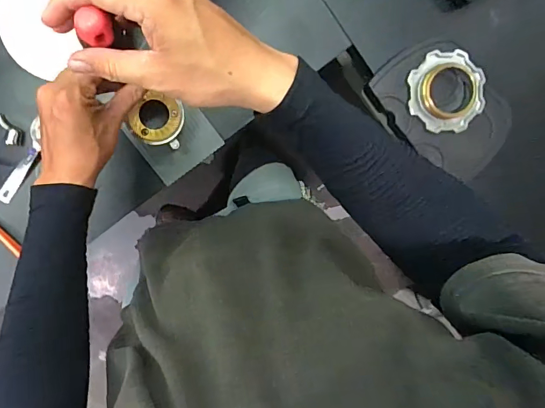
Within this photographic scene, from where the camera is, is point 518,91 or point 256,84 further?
point 518,91

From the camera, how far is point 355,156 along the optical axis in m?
0.30

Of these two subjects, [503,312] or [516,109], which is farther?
[516,109]

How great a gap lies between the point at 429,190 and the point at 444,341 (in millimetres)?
135

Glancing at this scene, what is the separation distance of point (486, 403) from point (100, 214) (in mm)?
496

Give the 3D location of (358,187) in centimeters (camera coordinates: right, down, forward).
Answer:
(6.4, -1.3, 31.2)

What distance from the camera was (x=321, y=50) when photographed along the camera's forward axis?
1.858 ft

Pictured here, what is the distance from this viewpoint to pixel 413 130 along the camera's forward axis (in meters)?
0.59

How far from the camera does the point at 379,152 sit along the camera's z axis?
0.999 ft

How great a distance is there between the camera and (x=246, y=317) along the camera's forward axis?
296mm

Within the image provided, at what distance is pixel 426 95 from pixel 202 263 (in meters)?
0.39

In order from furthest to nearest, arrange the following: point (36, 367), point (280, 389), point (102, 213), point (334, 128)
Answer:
1. point (102, 213)
2. point (36, 367)
3. point (334, 128)
4. point (280, 389)

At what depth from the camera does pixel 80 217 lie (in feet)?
1.29

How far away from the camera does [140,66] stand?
0.26 m

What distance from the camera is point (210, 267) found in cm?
38.5

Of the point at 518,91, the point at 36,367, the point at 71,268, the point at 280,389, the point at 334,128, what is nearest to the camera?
the point at 280,389

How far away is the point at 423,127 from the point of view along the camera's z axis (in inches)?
23.04

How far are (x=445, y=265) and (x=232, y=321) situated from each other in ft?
0.55

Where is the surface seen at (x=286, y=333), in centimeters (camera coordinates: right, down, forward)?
(0.8, 8.2, 26.3)

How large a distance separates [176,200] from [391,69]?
1.12 m

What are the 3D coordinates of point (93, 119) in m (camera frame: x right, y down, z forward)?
(-0.171, -0.081, 0.369)

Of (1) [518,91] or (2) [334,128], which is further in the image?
(1) [518,91]

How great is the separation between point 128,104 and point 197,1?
183 millimetres
